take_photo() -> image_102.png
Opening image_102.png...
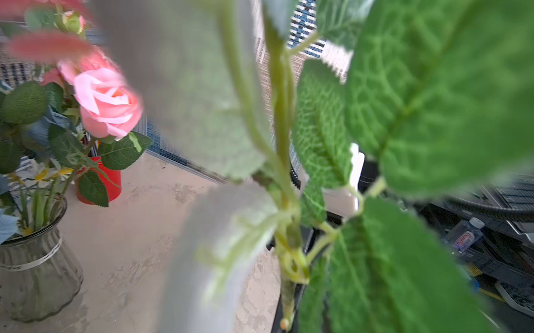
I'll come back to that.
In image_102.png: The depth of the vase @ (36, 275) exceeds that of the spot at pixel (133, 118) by 5 in.
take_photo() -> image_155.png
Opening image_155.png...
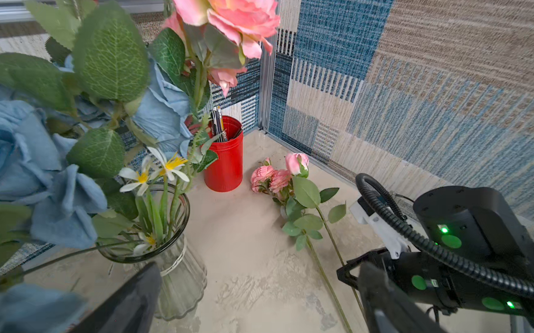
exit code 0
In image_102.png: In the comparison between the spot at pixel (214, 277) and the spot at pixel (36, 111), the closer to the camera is the spot at pixel (214, 277).
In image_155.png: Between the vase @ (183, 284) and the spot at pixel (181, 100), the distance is 10 in.
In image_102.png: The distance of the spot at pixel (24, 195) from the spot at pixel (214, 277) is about 14 in.
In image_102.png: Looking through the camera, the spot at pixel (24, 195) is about 10 in away.
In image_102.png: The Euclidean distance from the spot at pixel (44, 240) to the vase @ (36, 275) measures 3 in.
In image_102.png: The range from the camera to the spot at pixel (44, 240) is 12 in.
